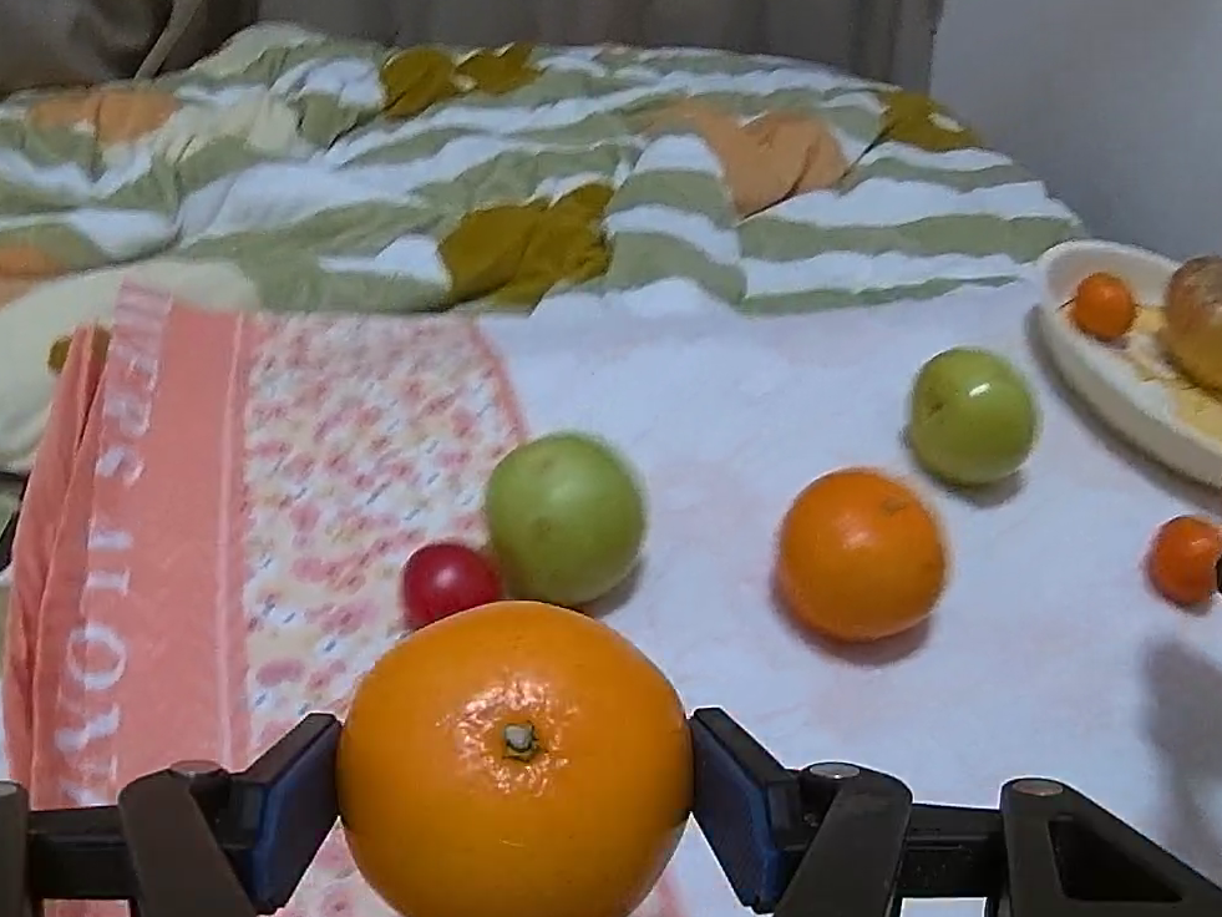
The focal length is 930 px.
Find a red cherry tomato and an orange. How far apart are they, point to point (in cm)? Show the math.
Red cherry tomato: pixel (449, 577), depth ≈ 28.1 cm
Orange: pixel (517, 756), depth ≈ 12.7 cm
Gap across the image ≈ 2.6 cm
Depth gap = 28.1 - 12.7 = 15.4 cm
Distance = √(gap across the image² + depth gap²) = √(2.6² + 15.4²) = 15.6 cm
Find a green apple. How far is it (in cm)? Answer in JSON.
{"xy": [974, 420], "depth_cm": 32.3}
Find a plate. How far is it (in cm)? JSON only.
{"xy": [1175, 442], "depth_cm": 33.9}
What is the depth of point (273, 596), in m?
0.30
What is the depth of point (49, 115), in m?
0.89
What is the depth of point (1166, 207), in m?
0.94
